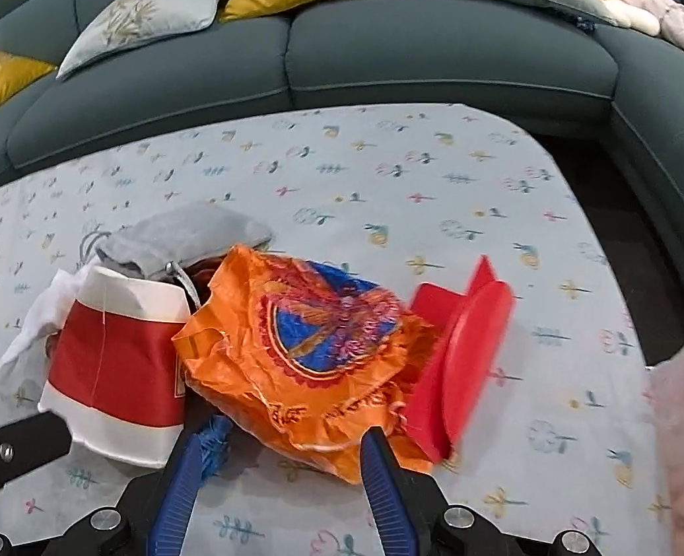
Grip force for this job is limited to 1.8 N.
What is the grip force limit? The grip force limit is 1.8 N.
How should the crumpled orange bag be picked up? Pinch a raised fold gently and lift slowly, since the thin material could tear or slip.
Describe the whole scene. A pile of items sits on a table covered with a white cloth printed with small plants and pineapples, including a crumpled orange bag, a red and white piece, a grey pouch and a folded red object. A dark grey-green sofa with cushions curves around behind the table. Two gripper fingers with blue ridged pads reach in from the bottom edge.
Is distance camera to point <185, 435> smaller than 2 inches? No
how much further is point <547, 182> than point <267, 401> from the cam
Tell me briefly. By about 5.1 inches.
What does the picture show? A gripper faces a cluster of colourful items on a patterned tablecloth, with a sofa behind.
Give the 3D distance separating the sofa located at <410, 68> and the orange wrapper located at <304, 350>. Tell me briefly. They're about 26.2 inches apart.
